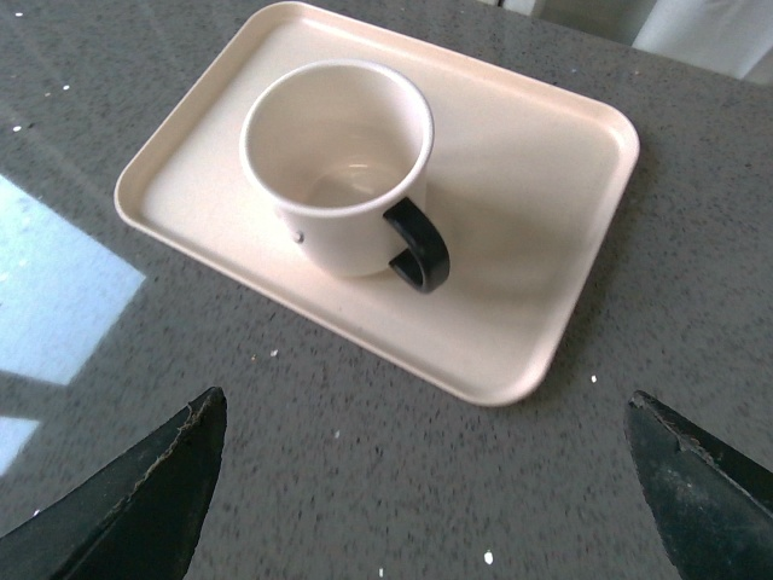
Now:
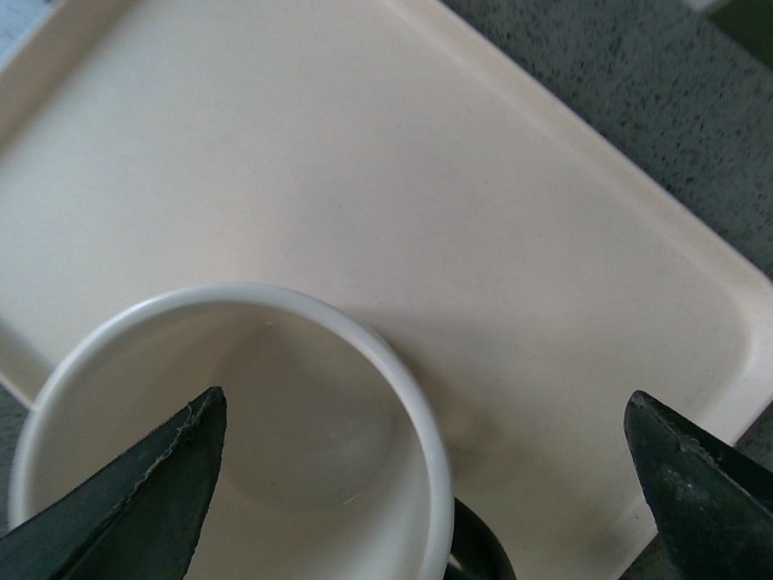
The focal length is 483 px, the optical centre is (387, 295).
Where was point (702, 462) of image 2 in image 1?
on the gripper
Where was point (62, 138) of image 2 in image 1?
[210, 138]
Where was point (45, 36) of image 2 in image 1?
[199, 92]
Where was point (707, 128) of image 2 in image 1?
[554, 58]
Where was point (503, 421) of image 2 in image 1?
[493, 214]
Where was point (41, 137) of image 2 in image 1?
[198, 140]
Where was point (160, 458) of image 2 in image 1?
on the gripper
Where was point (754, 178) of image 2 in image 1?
[588, 73]
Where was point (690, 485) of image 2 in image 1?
on the gripper
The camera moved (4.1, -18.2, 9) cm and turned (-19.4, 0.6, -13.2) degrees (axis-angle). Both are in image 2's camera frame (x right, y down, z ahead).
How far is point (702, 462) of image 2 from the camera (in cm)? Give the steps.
Match in image 1: it moves with the camera, so can't triangulate
Depth by eye ≈ 7.8 cm
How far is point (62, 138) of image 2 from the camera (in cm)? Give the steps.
Match in image 1: (210, 138)
Lens distortion: small
With the camera's turn undone = (210, 138) rotated by (19.4, -0.6, 13.2) degrees = (236, -124)
Disparity in y = -124 − 138 = -262 px
Pixels from centre = -124 − 295 = -419 px
Depth = (focal length × move down − pixels from centre × move ahead) / disparity = (483 × (-18.2) − (-419) × 9) / (-262) = (-8790.6 − (-3771)) / (-262) = -5019.6 / (-262) = 19.2 cm
